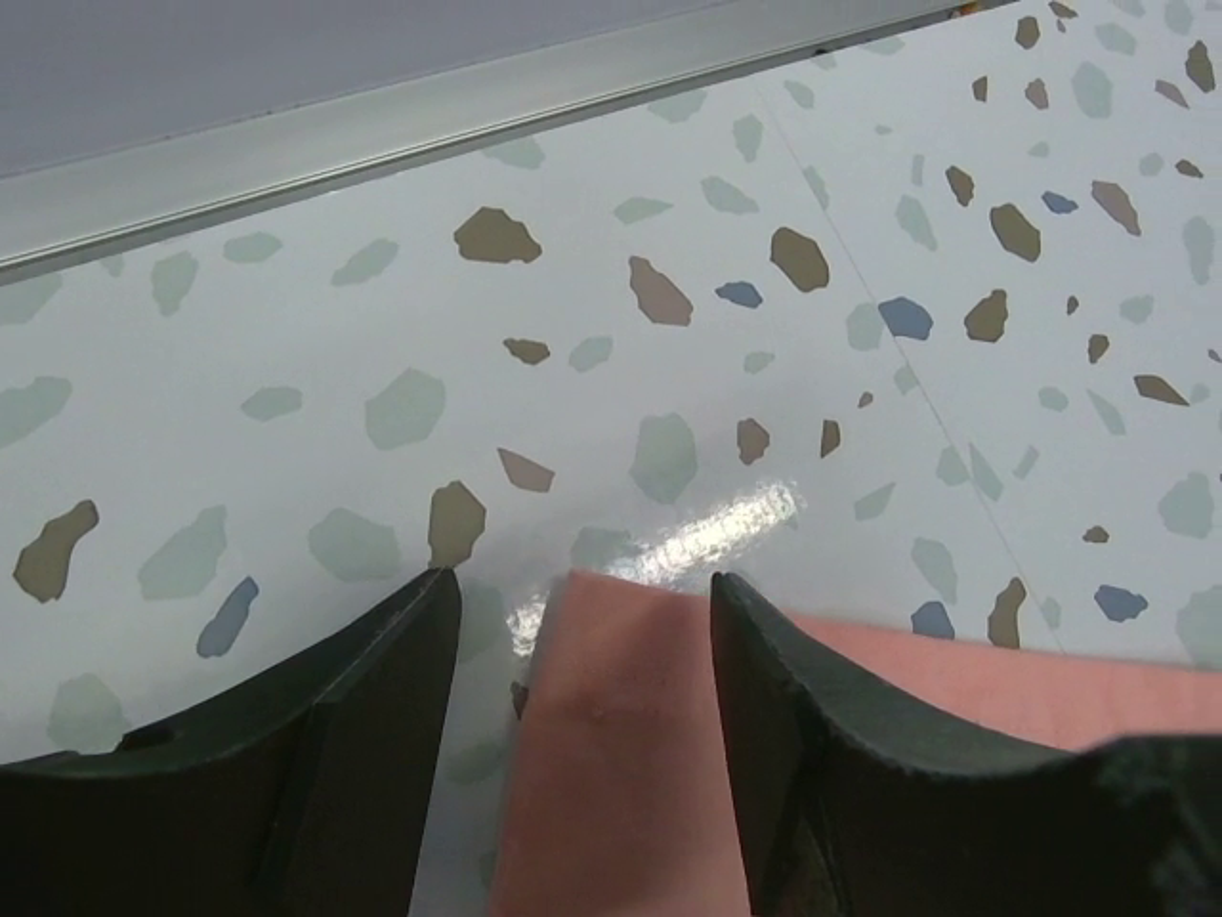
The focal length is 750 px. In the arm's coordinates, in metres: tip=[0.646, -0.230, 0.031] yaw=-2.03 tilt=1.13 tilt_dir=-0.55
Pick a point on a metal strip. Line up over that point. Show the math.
Metal strip: at (382, 125)
Where the gripper would land: (574, 593)
Error right in the image ≈ -0.050 m
Error up in the image ≈ 0.112 m
Image right, in the arm's axes = (cos(yaw), sin(yaw)) = (cos(-2.03), sin(-2.03)) = (-0.443, -0.896)
Image up, in the arm's axes = (-sin(yaw), cos(yaw)) = (0.896, -0.443)
Move = error right × image right + error up × image up = -0.050 × (-0.443, -0.896) + 0.112 × (0.896, -0.443) = (0.123, -0.005) m
Goal = tip + move = (0.646, -0.230) + (0.123, -0.005) = (0.769, -0.235) m
Length of the move = √(0.123² + (-0.005)²) = 0.123 m
Already lined up (within 0.02 m)? 0.123 ≥ 0.02, so no
